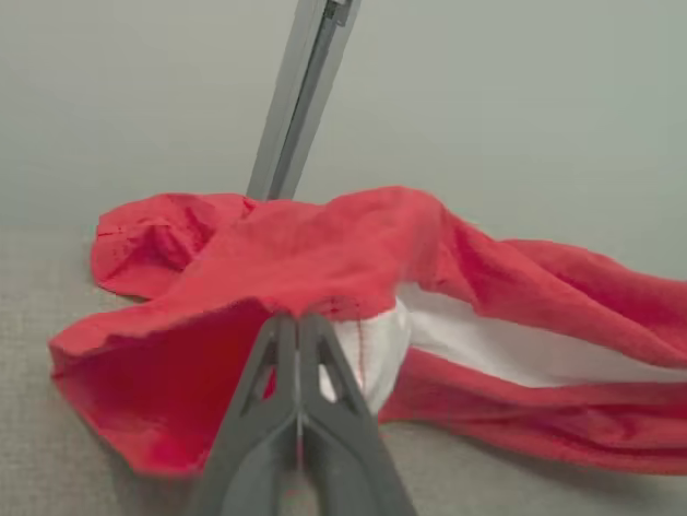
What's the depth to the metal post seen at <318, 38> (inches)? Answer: About 22.2 inches.
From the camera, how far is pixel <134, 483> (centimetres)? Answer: About 16.5 centimetres.
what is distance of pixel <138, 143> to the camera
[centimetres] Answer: About 53.4 centimetres.
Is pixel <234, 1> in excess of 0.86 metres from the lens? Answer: No.
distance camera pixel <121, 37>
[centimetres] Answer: About 47.6 centimetres.
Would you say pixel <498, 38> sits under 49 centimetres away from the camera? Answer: No.
